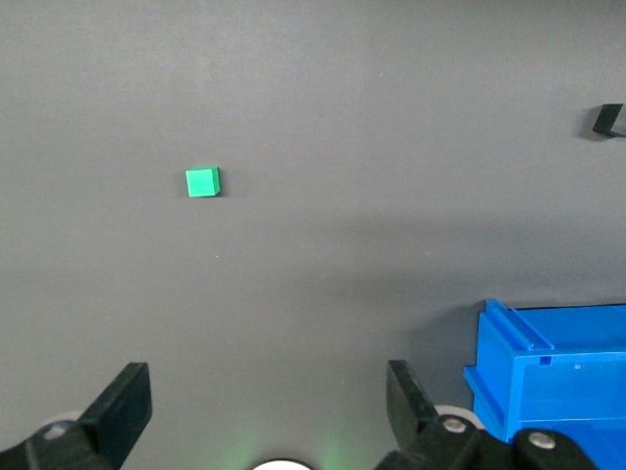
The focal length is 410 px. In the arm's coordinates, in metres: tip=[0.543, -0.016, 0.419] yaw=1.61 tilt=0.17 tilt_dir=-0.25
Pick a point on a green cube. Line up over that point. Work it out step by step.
Green cube: pixel (202, 179)
Where the gripper would land: (302, 204)
Offset right in the image ≈ -0.130 m
Offset up in the image ≈ 0.042 m
Image right, in the arm's axes = (cos(yaw), sin(yaw)) = (cos(1.61), sin(1.61)) = (-0.039, 0.999)
Image up, in the arm's axes = (-sin(yaw), cos(yaw)) = (-0.999, -0.039)
Move = offset right · image right + offset up · image up = -0.130 · (-0.039, 0.999) + 0.042 · (-0.999, -0.039) = (-0.037, -0.132) m
Target = tip + move = (0.543, -0.016) + (-0.037, -0.132) = (0.506, -0.148) m
Length of the move = √((-0.037)² + (-0.132)²) = 0.137 m
Lined up before moving (within 0.02 m)? 0.137 ≥ 0.02, so no
